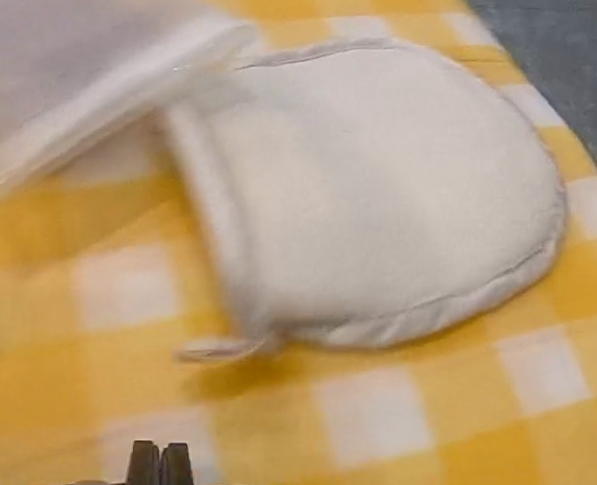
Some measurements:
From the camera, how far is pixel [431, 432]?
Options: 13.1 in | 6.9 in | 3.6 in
6.9 in
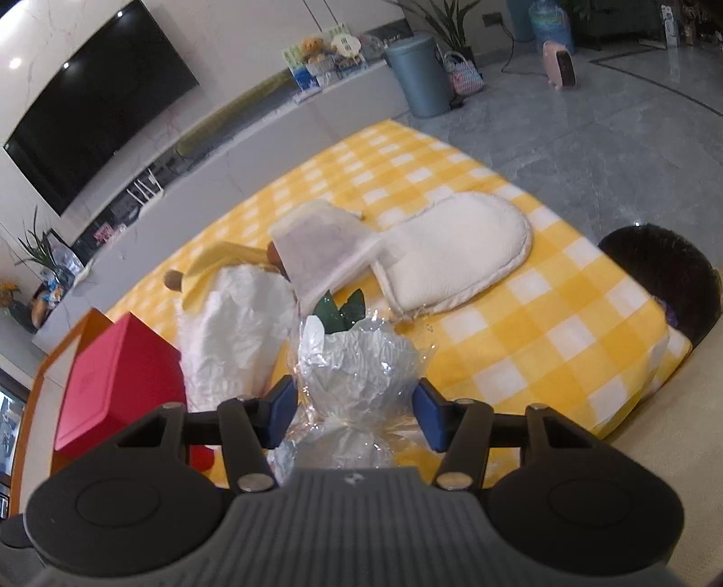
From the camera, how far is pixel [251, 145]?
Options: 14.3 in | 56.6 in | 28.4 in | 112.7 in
56.6 in
